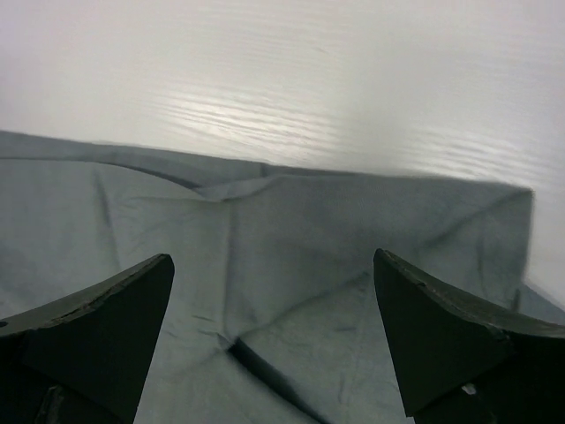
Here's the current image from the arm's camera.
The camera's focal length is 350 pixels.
How much more distant than pixel <254, 318> is pixel <15, 94>? I need it in centimetres. Round it. ~4 centimetres
distance from camera to pixel <63, 52>? I need it in centimetres. Round it. ~28 centimetres
Can you tell if pixel <229, 86> is more than 50 centimetres away from the camera? No
